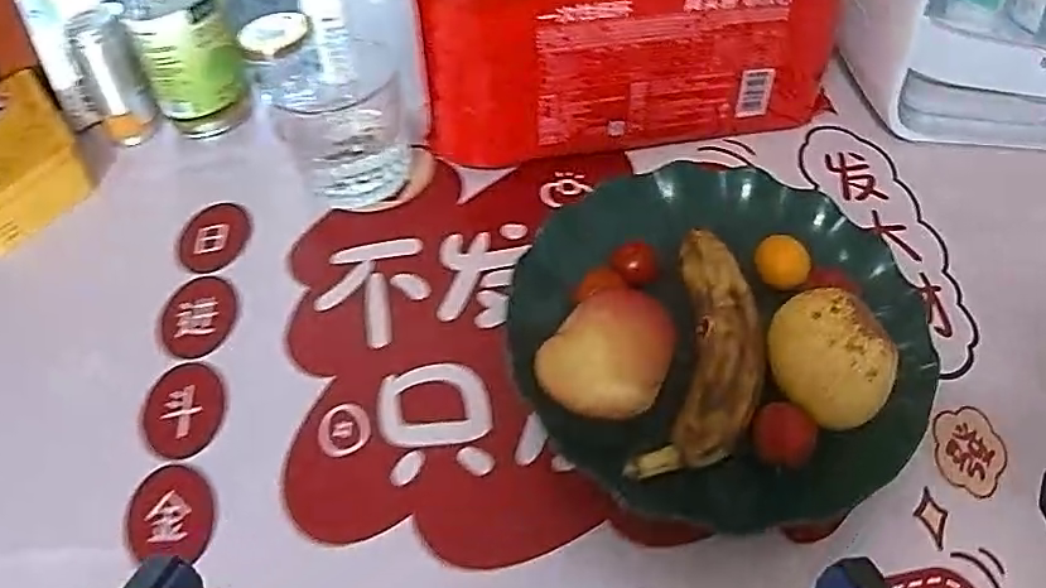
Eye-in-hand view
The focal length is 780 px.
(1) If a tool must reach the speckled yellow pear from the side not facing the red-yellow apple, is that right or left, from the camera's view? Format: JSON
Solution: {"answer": "right"}
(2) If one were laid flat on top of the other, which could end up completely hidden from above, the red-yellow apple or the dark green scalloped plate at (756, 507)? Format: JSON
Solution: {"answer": "the red-yellow apple"}
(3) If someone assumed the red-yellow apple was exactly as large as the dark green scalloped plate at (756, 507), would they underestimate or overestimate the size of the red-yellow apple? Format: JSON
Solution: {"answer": "overestimate"}
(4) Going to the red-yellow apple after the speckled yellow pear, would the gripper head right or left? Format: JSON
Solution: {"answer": "left"}
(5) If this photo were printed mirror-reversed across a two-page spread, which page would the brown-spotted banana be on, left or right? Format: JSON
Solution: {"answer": "left"}
